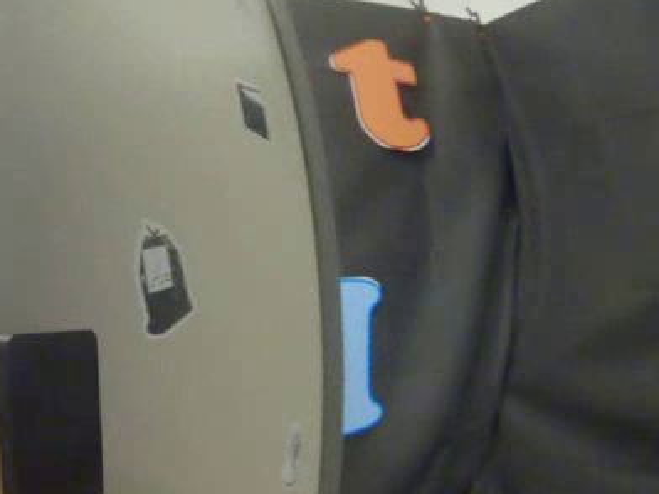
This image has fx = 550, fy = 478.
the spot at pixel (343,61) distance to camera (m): 1.125
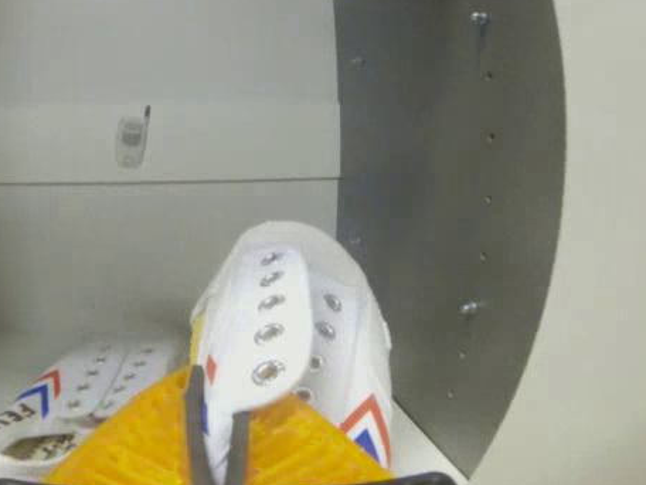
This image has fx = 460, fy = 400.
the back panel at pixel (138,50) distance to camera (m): 0.315
